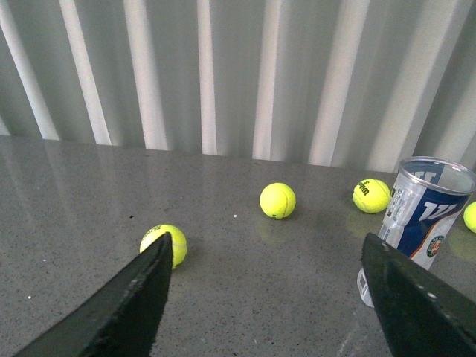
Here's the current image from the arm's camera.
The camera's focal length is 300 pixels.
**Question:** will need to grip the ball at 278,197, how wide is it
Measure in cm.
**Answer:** 6.5 cm.

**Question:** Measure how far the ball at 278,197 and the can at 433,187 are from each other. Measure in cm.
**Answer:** 27.2 cm.

